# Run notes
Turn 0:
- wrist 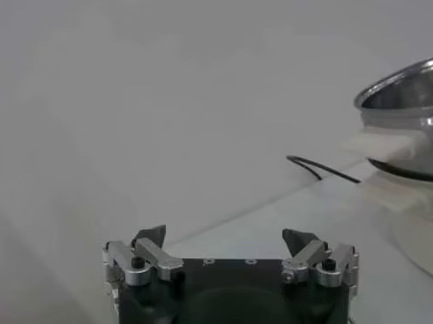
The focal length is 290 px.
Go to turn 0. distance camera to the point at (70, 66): 21.6 inches
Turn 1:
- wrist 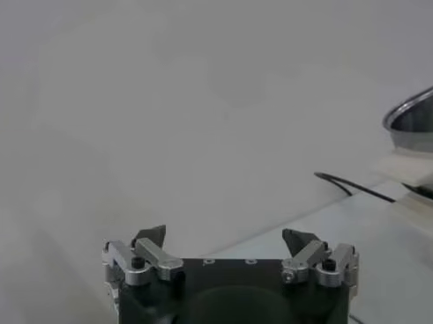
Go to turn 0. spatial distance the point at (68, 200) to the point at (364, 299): 22.0 inches
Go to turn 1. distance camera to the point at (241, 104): 24.8 inches
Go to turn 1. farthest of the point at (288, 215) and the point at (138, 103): the point at (288, 215)
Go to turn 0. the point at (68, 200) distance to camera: 23.8 inches
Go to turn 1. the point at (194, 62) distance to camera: 23.7 inches
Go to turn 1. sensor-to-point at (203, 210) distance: 26.3 inches
